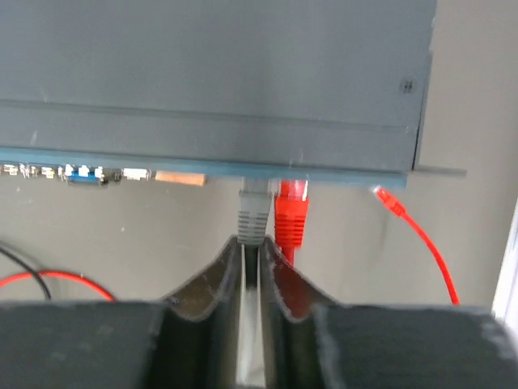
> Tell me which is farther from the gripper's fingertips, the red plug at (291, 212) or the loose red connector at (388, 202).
the loose red connector
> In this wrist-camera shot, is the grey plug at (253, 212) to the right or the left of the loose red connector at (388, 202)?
left
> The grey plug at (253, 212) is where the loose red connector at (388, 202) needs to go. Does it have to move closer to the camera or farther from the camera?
closer
